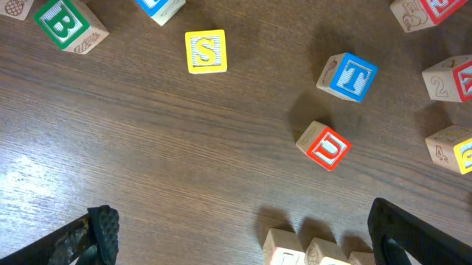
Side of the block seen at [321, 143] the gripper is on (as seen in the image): left
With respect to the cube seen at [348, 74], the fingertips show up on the left side of the frame.
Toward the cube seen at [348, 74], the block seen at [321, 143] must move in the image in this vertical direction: up.
